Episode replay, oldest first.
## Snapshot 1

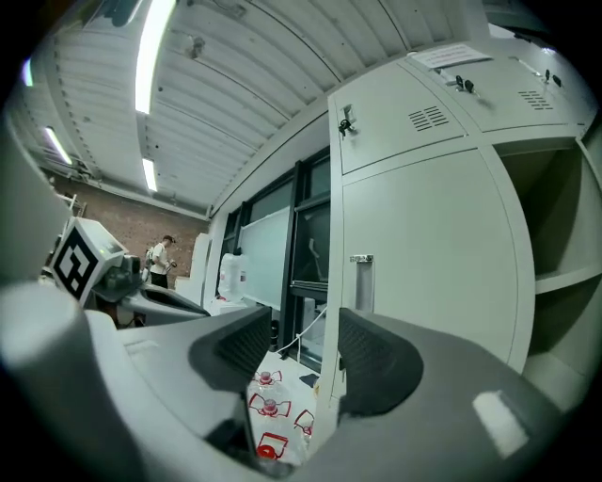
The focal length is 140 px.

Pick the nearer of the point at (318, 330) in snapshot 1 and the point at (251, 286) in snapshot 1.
the point at (318, 330) in snapshot 1
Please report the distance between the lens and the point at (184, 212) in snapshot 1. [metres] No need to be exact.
3.3 meters
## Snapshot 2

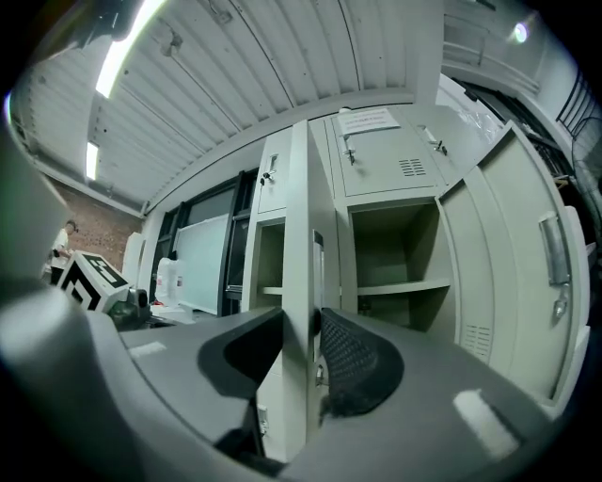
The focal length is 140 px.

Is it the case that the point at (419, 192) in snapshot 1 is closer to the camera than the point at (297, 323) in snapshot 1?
yes
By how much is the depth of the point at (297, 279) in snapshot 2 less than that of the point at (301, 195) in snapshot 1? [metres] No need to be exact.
1.5 meters
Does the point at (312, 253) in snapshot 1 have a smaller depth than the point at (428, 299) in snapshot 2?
no
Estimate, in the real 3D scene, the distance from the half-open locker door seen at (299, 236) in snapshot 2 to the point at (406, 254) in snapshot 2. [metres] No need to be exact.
0.7 meters
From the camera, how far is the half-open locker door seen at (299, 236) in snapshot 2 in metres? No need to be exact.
0.1 meters
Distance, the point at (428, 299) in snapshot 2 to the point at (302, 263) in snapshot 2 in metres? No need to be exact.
0.5 meters
